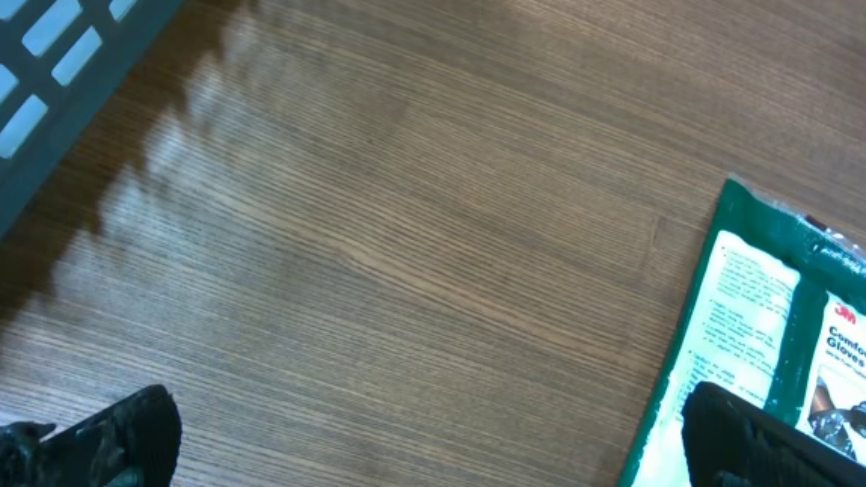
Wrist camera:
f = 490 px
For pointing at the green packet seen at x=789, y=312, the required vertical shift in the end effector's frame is down.
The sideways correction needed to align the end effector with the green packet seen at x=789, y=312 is 20.2 centimeters to the right.
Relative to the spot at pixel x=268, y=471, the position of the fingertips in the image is higher.
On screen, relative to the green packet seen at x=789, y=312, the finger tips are lower.
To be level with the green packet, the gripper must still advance 15.9 centimeters.
